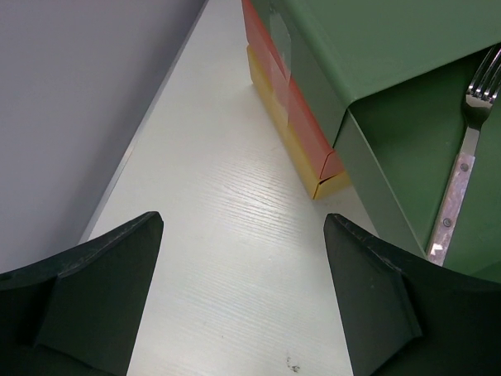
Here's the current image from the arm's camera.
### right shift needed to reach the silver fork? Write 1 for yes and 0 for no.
1

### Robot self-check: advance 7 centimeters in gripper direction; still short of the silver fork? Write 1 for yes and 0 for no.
1

